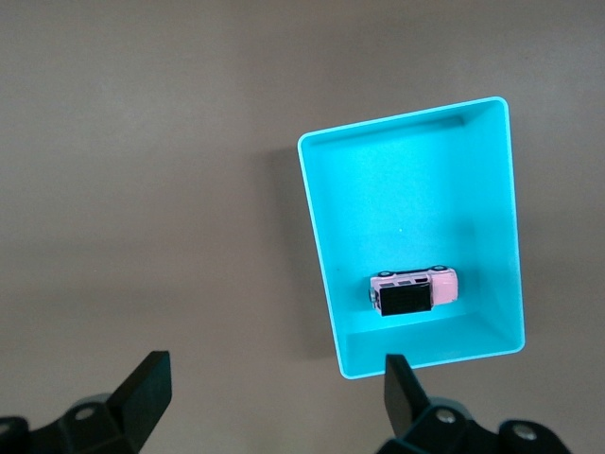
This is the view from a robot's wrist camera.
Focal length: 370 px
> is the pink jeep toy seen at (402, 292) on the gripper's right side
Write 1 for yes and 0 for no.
1
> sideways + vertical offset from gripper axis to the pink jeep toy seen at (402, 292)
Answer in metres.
right: 0.146 metres; down: 0.065 metres
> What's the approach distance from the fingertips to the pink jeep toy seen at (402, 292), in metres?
0.325 metres
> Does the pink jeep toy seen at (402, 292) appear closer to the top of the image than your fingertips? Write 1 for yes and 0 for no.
1
